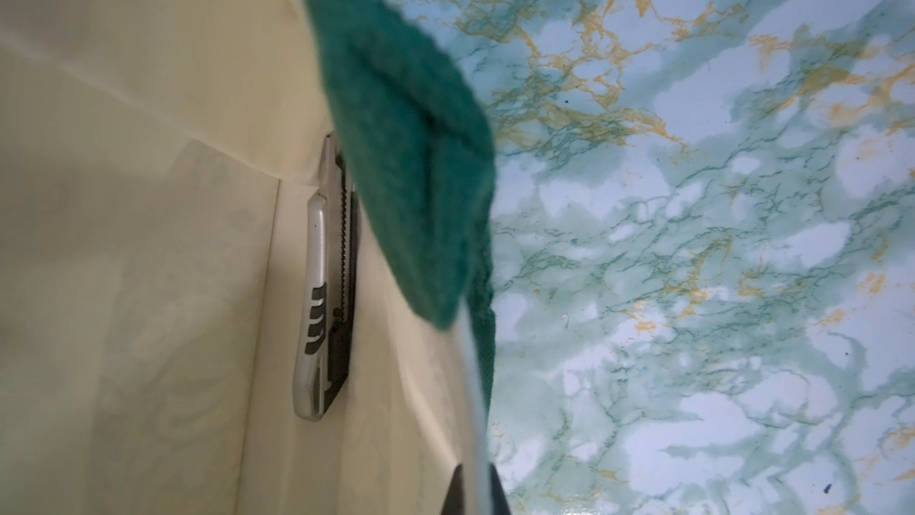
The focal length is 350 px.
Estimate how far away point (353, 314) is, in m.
0.226
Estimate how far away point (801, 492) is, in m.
0.231
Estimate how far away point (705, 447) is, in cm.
23.3
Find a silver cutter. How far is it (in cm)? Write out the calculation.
Position in the image: (333, 205)
Endpoints: (305, 275), (355, 280)
Apparent size = √((355 − 305)² + (280 − 275)²) = 50 px
True size ≈ 2.9 cm
Distance = focal length × true size ÷ apparent size = 350 × 2.9 ÷ 50 = 20.3 cm
